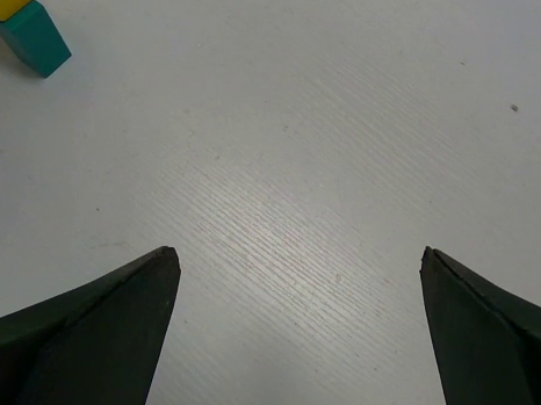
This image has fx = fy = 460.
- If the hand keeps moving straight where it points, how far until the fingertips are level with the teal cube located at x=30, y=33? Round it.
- Approximately 18 centimetres.
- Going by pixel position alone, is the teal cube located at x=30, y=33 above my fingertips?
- Yes.
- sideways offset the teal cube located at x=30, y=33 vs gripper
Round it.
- 17 centimetres left, approximately.
